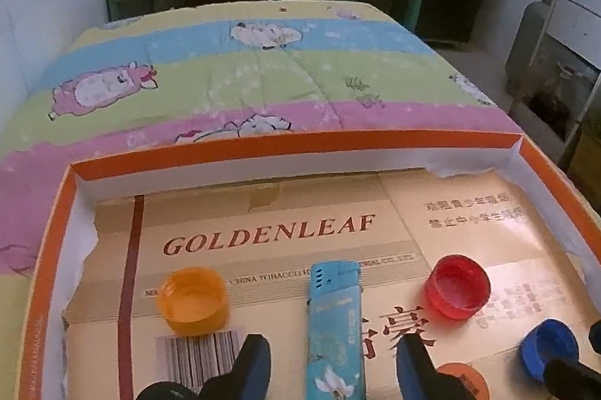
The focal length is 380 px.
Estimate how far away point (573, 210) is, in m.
0.208
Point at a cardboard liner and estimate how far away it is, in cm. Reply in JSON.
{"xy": [519, 272], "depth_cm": 19.6}
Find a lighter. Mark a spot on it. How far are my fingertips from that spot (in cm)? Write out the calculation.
Where the fingertips would meet: pixel (335, 344), depth: about 13.1 cm
Lighter: pixel (335, 358), depth: about 13.9 cm
Forward = object depth - fingertip depth = 13.9 - 13.1 = 0.8 cm
Right of the fingertips: about 0.0 cm
Down from the fingertips: about 0.8 cm
Straight-line distance = sqrt(forward^2 + right^2 + down^2) = sqrt(0.8^2 + 0.0^2 + 0.8^2) = 1.1 cm
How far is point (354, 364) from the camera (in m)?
0.138
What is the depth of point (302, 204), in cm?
20.9
